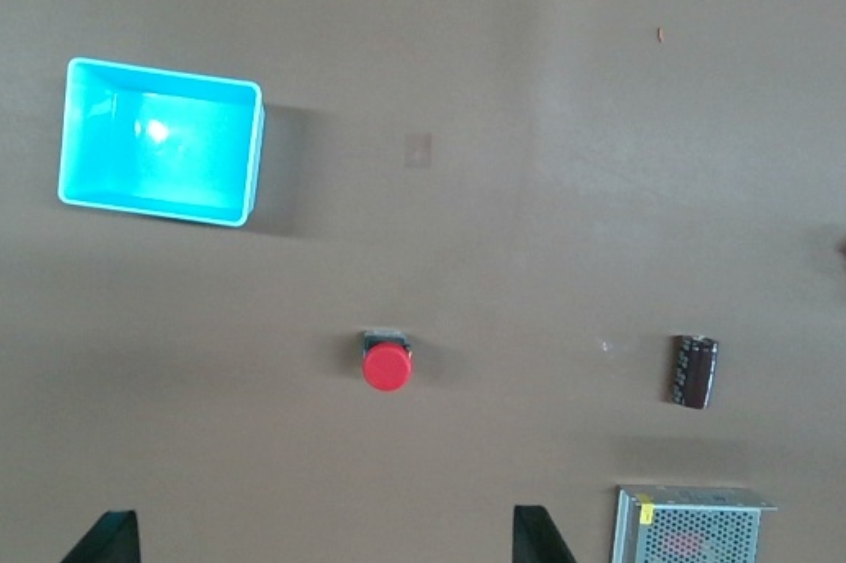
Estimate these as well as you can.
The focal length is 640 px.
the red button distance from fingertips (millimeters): 338
